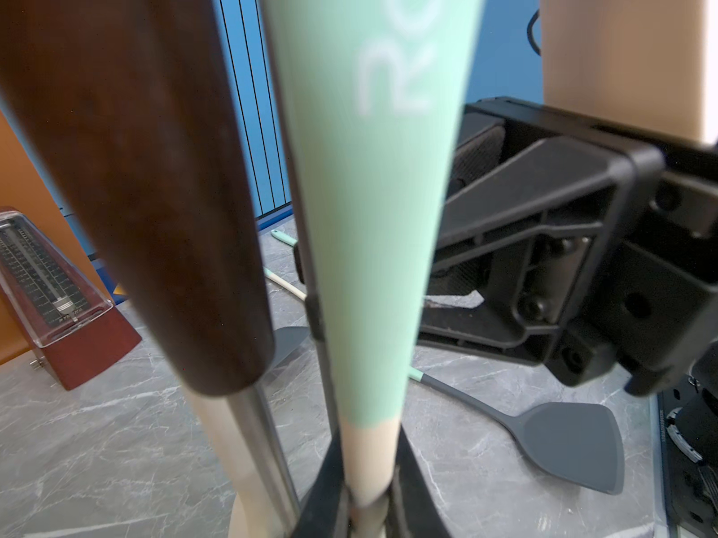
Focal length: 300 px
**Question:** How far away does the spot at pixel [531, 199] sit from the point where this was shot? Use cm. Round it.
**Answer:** 7 cm.

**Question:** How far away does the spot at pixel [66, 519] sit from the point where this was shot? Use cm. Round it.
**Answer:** 29 cm.

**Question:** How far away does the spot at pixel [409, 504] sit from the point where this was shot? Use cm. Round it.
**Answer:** 6 cm.

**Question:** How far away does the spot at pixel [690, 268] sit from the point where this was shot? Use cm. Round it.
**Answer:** 7 cm.

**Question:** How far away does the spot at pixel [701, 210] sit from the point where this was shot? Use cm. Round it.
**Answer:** 6 cm.

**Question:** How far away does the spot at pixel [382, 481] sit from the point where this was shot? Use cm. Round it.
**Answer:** 7 cm.

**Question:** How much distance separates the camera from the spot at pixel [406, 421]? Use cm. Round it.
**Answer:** 35 cm.

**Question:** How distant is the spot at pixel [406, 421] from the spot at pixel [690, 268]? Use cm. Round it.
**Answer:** 33 cm.

